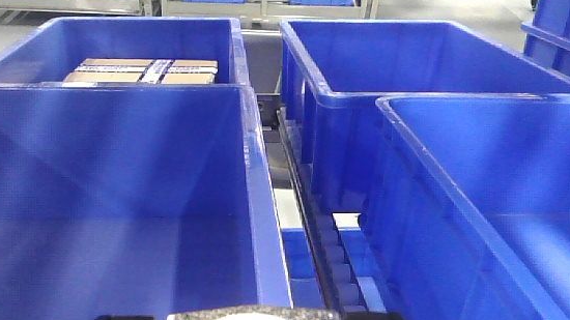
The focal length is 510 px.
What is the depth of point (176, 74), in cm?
86.9
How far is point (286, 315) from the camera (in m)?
0.108
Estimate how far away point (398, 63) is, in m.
1.001
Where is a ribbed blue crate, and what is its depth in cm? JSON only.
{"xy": [76, 203], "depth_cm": 63.0}
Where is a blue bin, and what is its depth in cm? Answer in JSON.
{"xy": [61, 42], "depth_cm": 92.7}
